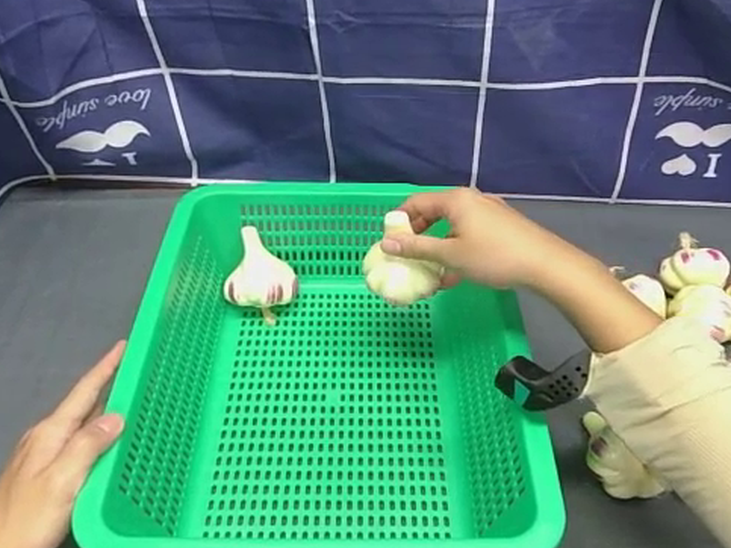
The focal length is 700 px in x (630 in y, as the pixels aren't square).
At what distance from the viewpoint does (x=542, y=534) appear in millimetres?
375

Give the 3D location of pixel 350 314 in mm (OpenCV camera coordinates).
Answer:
(-13, 40, 623)

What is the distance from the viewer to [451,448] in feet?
1.698

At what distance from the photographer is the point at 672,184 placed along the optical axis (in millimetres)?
734

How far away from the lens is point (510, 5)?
588 mm

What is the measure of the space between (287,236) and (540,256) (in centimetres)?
27.4

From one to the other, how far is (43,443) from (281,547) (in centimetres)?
15.6

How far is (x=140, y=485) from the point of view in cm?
43.0

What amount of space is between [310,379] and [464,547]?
233 millimetres

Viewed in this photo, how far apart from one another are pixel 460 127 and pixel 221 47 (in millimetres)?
244

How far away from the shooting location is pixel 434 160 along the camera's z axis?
730 millimetres

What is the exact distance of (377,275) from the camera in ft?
1.625

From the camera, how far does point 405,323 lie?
0.617 m

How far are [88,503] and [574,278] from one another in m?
0.304

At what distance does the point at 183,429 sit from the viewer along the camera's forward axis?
1.640 feet

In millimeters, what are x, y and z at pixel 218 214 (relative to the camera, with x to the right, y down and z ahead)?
(-126, -57, 595)

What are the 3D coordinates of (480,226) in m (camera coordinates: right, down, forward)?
(0.072, -0.033, 0.433)
